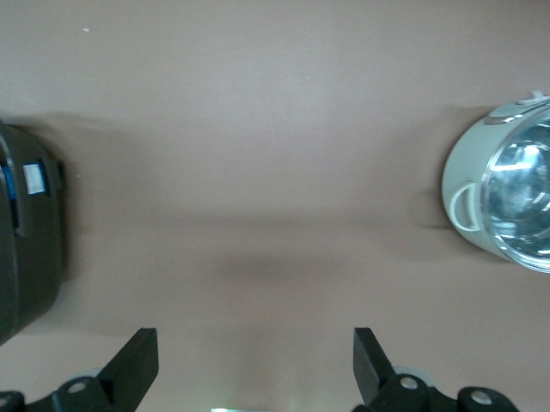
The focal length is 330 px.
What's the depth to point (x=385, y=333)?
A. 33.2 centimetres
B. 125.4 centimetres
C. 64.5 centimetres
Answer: C
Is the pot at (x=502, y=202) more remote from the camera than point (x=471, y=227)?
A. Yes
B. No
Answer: A
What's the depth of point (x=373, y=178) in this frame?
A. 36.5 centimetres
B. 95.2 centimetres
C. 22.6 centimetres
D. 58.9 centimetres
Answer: D
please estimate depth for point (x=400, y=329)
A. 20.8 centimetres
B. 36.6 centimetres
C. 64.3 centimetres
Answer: C
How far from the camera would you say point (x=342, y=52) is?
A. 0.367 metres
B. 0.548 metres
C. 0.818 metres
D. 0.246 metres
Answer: B
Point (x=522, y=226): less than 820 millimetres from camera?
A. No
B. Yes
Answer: B
